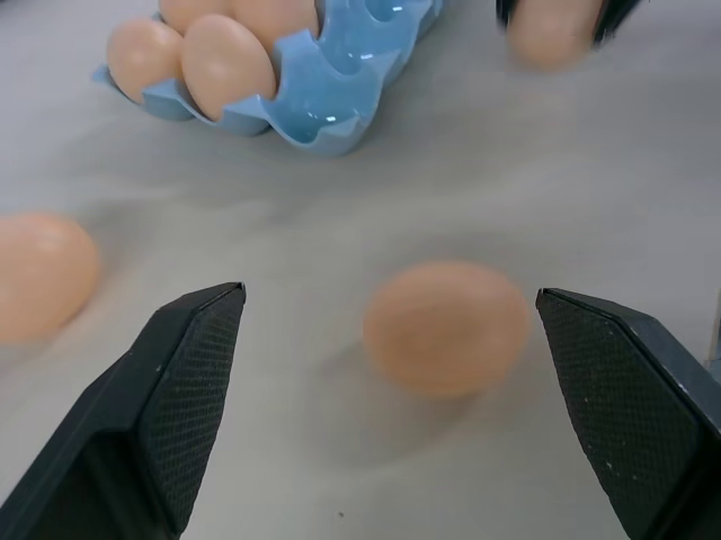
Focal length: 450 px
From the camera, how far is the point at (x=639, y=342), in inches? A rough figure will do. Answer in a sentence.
From where the picture was taken, the point at (x=639, y=342) is about 3 in away.
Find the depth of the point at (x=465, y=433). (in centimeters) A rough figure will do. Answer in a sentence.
From the viewpoint of this photo, the point at (x=465, y=433) is 13 cm away.
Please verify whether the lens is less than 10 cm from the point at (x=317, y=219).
No.
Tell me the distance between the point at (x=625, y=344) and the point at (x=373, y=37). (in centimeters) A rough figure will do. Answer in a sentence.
The vector from the point at (x=625, y=344) to the point at (x=373, y=37) has a length of 20 cm.
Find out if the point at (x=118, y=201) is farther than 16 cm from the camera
Yes.
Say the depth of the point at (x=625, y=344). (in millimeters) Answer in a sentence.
The point at (x=625, y=344) appears at a camera distance of 71 mm.
